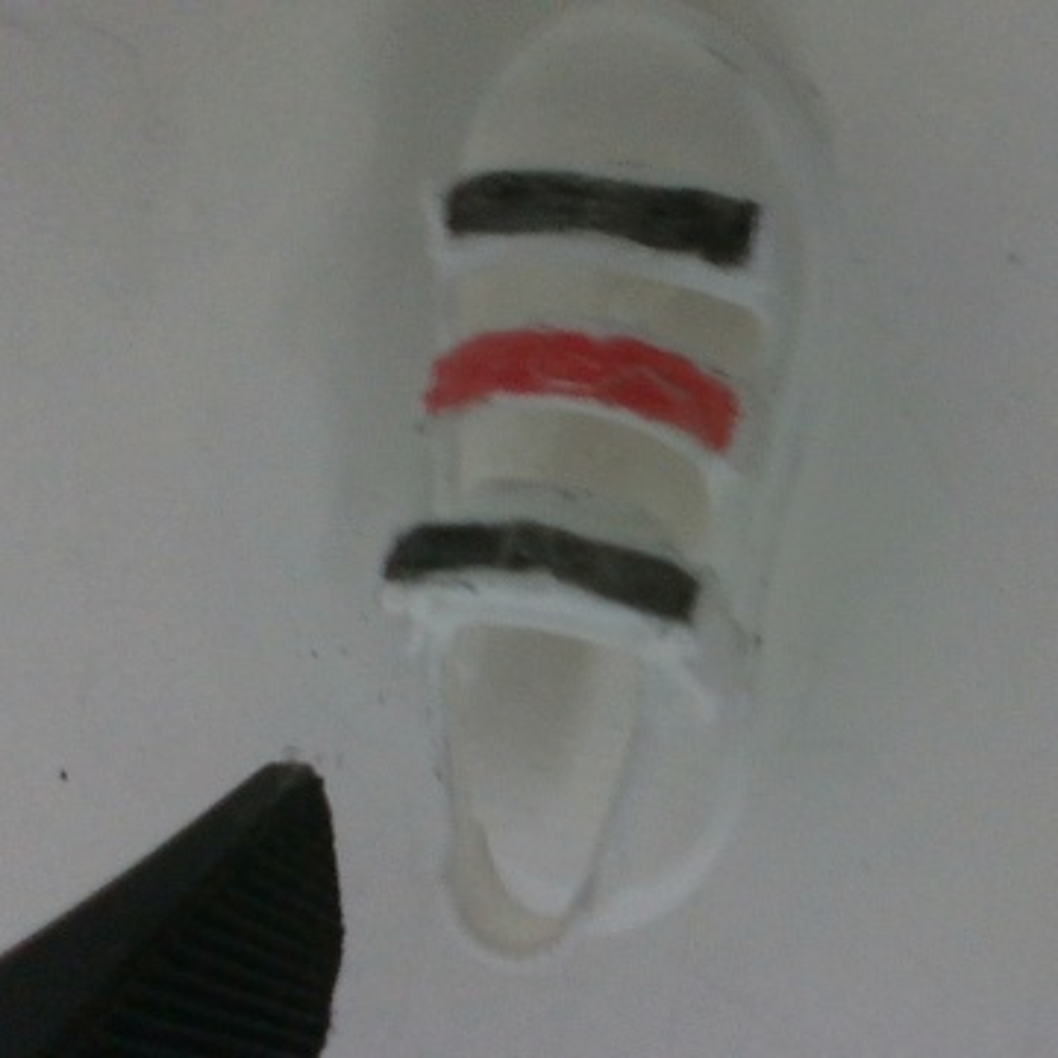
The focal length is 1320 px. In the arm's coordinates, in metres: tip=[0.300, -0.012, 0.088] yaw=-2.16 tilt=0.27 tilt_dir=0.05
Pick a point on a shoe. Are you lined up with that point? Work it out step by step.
Shoe: pixel (595, 468)
Where the gripper would land: (785, 675)
Gap right in the image ≈ -0.020 m
Gap up in the image ≈ 0.035 m
Image right, in the arm's axes = (cos(yaw), sin(yaw)) = (cos(-2.16), sin(-2.16)) = (-0.556, -0.831)
Image up, in the arm's axes = (-sin(yaw), cos(yaw)) = (0.831, -0.556)
Move = gap right × image right + gap up × image up = -0.020 × (-0.556, -0.831) + 0.035 × (0.831, -0.556) = (0.040, -0.003) m
Goal = tip + move = (0.300, -0.012) + (0.040, -0.003) = (0.340, -0.015) m
Length of the move = √(0.040² + (-0.003)²) = 0.040 m
Lined up (within 0.02 m)? 0.040 ≥ 0.02, so no
